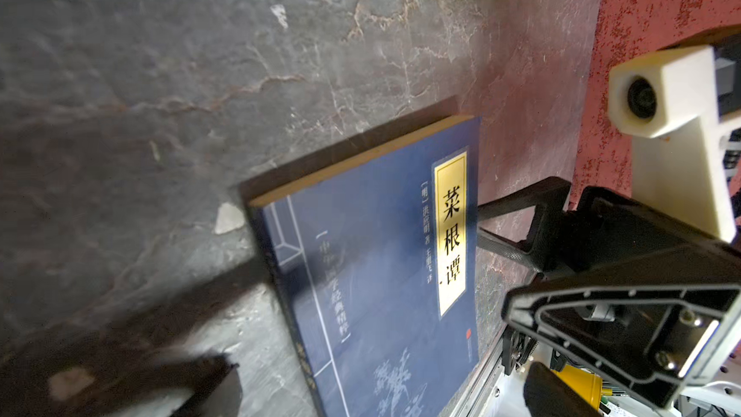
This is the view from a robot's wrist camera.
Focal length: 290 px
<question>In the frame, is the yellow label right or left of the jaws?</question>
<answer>right</answer>
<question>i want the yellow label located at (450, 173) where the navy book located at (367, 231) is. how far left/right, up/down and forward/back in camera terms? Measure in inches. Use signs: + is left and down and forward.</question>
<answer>1.7, 1.1, -1.4</answer>
